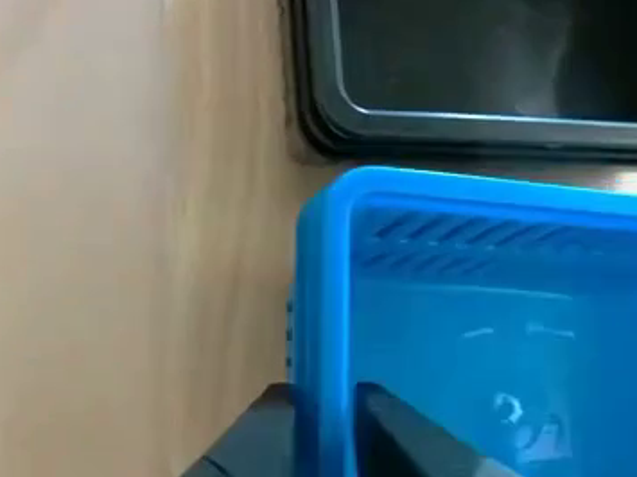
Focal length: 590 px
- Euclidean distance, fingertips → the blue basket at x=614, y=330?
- 13.9 cm.
